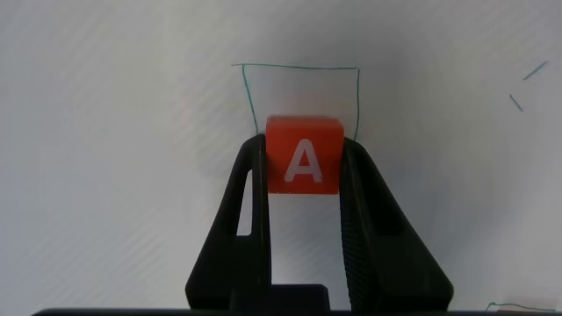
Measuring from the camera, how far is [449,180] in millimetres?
135

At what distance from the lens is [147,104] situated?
122 mm

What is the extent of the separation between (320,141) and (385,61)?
1.76 inches

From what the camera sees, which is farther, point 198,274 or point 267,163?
point 267,163

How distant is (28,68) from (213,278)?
0.12 metres

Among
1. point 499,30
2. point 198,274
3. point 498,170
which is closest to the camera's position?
point 198,274

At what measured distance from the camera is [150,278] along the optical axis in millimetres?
155

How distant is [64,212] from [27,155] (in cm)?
3.2

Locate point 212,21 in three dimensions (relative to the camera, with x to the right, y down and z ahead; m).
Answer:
(-0.025, -0.053, 0.111)

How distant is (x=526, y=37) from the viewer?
0.11 metres

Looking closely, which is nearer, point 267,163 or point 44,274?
point 267,163

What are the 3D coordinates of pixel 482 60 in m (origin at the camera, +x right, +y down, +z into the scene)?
(0.085, -0.040, 0.116)

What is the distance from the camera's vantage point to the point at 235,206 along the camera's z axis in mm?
88

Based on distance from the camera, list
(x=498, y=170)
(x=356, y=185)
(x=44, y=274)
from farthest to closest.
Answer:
(x=44, y=274) > (x=498, y=170) > (x=356, y=185)

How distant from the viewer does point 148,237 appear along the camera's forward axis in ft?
0.48

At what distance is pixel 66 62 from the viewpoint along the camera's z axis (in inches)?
4.57

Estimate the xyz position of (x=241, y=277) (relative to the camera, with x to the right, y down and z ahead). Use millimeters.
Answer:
(-8, 28, 67)

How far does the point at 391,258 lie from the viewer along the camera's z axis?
0.228 feet

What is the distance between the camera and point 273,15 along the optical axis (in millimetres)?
110

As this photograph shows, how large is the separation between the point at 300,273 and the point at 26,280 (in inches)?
5.97

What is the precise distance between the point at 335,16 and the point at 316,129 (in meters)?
0.05

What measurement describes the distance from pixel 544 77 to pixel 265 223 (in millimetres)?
133
